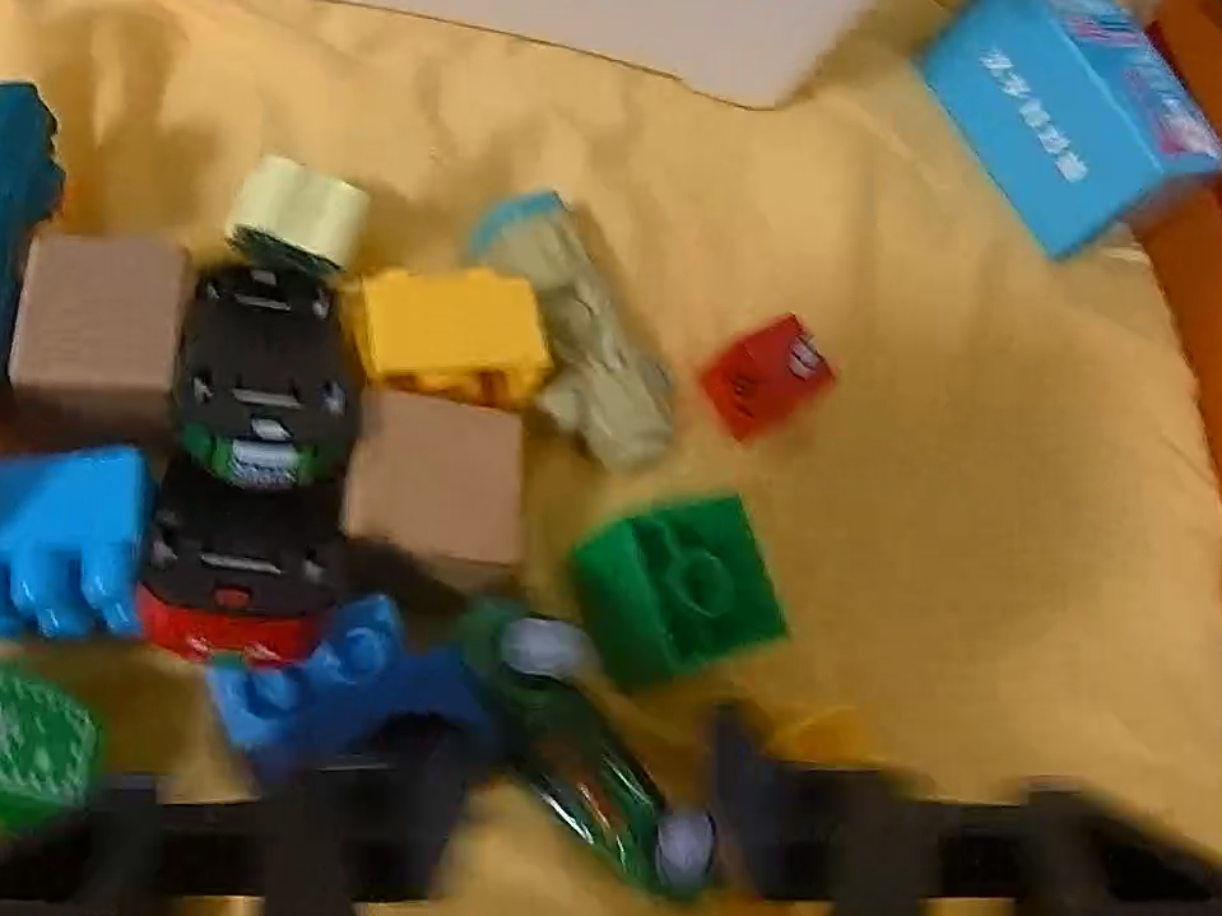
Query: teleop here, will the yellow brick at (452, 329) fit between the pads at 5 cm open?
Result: yes
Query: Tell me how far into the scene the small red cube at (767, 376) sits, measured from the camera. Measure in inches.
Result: 8.2 in
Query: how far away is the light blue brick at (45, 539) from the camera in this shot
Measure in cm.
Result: 12.8 cm
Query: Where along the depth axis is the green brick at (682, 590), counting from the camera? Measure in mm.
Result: 174 mm
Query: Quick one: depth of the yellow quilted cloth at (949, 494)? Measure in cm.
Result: 23.3 cm
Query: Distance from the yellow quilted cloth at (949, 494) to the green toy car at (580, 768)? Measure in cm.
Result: 13.6 cm
